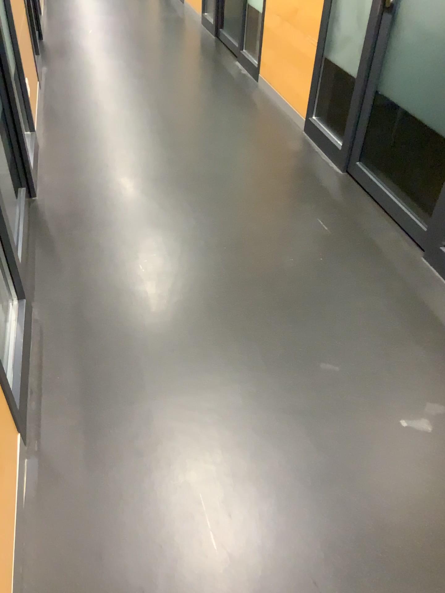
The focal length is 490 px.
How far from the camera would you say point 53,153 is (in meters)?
3.12

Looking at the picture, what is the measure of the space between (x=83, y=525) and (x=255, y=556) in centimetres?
47

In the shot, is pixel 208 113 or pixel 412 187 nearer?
pixel 412 187

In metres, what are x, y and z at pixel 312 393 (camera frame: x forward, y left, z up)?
(1.73, -0.32, -0.36)

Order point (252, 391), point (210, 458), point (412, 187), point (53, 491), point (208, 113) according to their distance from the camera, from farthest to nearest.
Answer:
1. point (208, 113)
2. point (412, 187)
3. point (252, 391)
4. point (210, 458)
5. point (53, 491)

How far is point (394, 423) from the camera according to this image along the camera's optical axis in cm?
163

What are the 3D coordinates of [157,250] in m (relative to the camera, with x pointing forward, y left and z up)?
(2.33, 0.30, 0.19)

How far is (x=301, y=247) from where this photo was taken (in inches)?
94.6

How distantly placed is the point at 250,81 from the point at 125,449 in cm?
369

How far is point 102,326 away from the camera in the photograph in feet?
6.32

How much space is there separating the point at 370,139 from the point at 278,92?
914 millimetres

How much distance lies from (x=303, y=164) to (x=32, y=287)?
6.12 ft

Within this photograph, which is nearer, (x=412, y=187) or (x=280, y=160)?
(x=412, y=187)

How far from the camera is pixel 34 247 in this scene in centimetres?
230

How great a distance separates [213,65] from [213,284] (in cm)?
331

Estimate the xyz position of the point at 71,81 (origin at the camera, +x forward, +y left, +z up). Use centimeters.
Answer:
(424, 129, 180)

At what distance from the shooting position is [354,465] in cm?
151

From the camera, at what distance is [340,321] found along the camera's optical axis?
79.2 inches

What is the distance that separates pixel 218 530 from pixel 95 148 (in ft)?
8.29

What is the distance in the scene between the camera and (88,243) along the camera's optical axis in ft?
7.70

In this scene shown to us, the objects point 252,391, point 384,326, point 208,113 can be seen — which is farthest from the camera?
point 208,113

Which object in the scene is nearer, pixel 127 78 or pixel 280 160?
pixel 280 160

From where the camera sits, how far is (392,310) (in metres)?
2.08
